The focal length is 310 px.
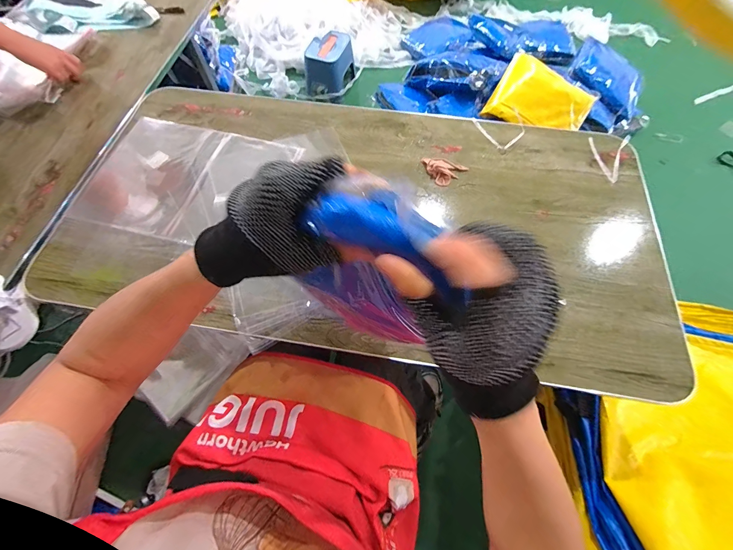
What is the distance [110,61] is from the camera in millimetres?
887

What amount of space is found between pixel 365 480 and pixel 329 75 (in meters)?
1.560

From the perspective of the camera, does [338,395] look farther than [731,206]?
No

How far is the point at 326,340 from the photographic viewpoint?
1.781ft

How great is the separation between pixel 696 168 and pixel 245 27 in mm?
2235

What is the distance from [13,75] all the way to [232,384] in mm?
1065

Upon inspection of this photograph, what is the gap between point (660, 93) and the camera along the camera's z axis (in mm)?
1595

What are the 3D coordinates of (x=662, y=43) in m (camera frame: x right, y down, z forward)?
(1.627, -1.275, 1.728)

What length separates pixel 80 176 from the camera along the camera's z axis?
2.279 feet

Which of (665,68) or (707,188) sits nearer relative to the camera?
(707,188)

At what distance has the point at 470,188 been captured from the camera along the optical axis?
0.673 meters

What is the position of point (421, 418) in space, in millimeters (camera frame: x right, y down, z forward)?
(137, 355, 775)

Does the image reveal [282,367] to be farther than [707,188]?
No

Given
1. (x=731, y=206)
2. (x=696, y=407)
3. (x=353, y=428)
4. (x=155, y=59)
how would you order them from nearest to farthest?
(x=353, y=428) → (x=696, y=407) → (x=155, y=59) → (x=731, y=206)

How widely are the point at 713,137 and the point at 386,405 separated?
197.4cm

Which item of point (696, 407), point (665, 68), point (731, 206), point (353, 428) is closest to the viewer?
point (353, 428)

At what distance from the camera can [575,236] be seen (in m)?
0.625

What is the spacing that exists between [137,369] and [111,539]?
134 millimetres

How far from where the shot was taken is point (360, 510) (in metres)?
0.455

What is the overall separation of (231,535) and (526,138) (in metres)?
0.858

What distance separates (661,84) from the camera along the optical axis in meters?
1.620

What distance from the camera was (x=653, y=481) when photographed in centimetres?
58.3

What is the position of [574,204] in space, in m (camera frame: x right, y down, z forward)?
(0.437, -0.149, 0.661)
